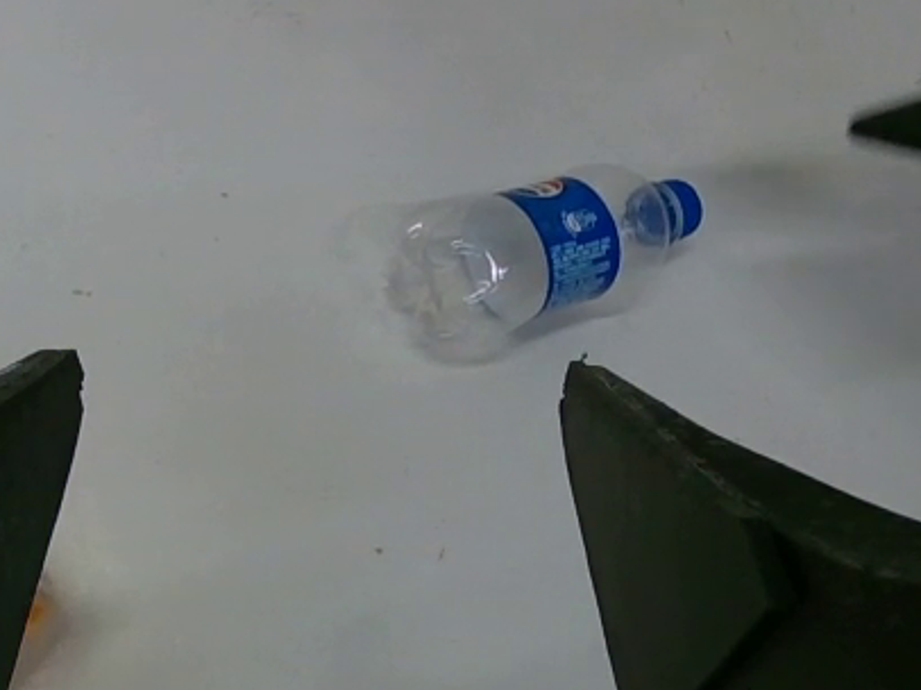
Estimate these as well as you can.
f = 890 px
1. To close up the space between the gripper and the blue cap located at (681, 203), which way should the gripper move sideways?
Right.
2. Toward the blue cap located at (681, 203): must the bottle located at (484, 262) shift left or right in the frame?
Right.
